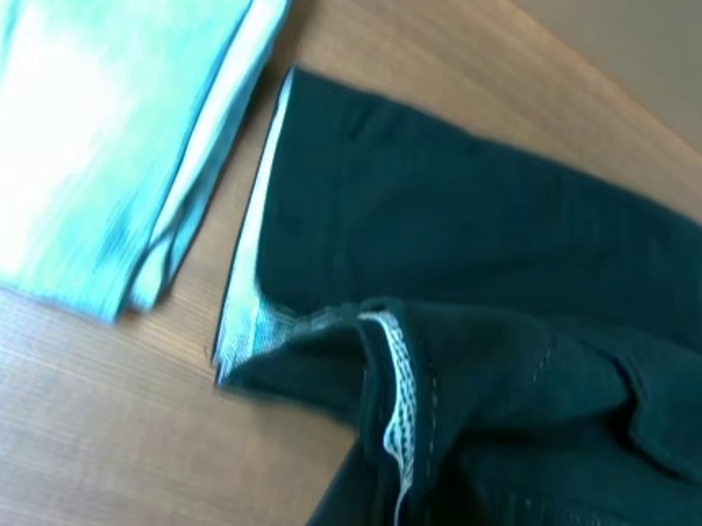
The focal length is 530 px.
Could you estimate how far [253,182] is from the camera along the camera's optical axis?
0.34m

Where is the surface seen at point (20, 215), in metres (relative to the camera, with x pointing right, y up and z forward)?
(-0.163, 0.024, 0.282)

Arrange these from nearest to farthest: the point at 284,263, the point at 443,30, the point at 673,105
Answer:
the point at 284,263 < the point at 443,30 < the point at 673,105

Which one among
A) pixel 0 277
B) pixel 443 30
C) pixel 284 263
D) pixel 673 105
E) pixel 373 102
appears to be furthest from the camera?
pixel 673 105

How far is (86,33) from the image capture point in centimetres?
30.7

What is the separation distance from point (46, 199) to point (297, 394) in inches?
6.65

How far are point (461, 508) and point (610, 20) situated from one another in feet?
1.53

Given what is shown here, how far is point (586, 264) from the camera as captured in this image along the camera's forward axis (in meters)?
0.41

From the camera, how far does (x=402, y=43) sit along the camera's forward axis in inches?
15.81

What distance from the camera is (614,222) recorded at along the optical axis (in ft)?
1.40

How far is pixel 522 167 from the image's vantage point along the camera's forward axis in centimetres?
40.9

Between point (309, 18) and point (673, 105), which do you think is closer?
point (309, 18)

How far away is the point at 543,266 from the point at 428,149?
0.13m

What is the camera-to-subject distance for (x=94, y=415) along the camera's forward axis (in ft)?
0.96

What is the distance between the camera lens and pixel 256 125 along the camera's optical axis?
0.35m

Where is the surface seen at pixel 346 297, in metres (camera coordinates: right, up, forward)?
(-0.002, -0.022, 0.342)

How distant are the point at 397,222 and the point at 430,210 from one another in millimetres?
28

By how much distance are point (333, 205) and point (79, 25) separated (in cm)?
17.2

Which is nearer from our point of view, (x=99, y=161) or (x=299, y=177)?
(x=99, y=161)

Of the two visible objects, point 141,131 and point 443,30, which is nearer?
point 141,131

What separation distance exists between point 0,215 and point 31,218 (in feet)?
0.04

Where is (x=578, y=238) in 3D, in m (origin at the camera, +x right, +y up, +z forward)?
(0.182, 0.020, 0.409)

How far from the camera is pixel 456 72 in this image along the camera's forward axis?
41.2cm
